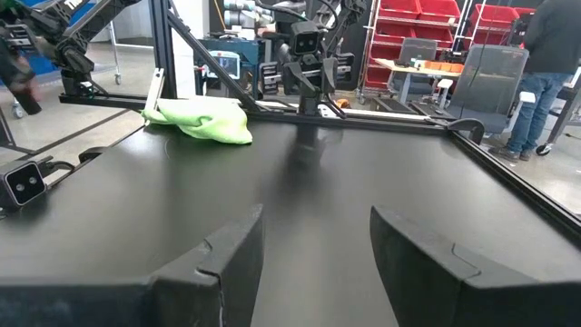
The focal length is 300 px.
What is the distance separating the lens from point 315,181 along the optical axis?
495mm

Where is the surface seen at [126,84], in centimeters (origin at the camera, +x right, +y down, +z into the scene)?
(-207.7, -100.5, 367.2)

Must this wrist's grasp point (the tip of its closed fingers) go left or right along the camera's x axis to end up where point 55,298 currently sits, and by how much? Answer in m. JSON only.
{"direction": "left", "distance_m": 0.039}

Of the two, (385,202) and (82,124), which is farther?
(82,124)

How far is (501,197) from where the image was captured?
0.499 meters

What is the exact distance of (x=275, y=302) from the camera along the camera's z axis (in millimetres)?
271

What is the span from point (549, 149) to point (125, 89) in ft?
15.385

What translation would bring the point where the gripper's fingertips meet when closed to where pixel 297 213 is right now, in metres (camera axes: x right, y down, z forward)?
(-0.003, 0.049, 0.294)

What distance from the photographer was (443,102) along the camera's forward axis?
2.146 meters

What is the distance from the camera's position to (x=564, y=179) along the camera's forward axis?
2408mm

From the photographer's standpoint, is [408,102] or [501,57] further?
[408,102]

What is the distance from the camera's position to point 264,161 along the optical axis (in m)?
0.549

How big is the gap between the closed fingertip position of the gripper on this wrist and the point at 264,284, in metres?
0.208

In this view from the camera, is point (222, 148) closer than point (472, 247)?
No

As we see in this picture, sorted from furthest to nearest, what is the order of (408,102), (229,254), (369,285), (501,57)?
(408,102) > (501,57) > (369,285) > (229,254)

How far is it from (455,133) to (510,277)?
81.2cm

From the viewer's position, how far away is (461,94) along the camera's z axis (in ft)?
6.673

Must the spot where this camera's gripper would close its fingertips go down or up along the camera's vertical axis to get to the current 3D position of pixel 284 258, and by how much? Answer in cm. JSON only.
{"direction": "down", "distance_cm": 8.4}

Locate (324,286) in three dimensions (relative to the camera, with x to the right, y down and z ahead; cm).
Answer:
(3.3, 12.1, 29.2)

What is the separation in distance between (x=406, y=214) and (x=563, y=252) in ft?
0.642

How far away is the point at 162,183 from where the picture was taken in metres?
0.442

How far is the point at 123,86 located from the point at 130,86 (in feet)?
0.276

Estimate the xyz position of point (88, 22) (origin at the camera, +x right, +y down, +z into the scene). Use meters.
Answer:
(-0.512, -0.359, 0.732)

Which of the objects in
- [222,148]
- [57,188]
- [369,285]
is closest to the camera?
[369,285]

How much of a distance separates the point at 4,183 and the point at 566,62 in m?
2.949

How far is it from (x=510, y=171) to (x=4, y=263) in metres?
0.763

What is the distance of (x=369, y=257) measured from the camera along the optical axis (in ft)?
1.105
